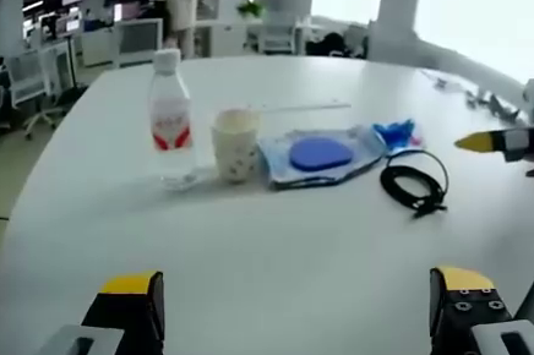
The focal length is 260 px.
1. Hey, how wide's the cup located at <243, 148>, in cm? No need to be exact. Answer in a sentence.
To fit around the cup located at <243, 148>, the fingers should spread 5 centimeters.
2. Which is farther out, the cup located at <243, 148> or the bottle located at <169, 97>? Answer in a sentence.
Looking at the cup located at <243, 148> and the bottle located at <169, 97>, the one further back is the cup.
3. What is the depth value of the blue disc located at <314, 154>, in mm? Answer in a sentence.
The camera is separated from the blue disc located at <314, 154> by 408 millimeters.
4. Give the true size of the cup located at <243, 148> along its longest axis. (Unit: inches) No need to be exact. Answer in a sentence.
Measured end to end, the cup located at <243, 148> is approximately 4 inches.
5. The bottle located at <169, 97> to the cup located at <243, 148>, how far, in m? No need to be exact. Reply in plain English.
Straight-line distance, the bottle located at <169, 97> to the cup located at <243, 148>: 0.11 meters.
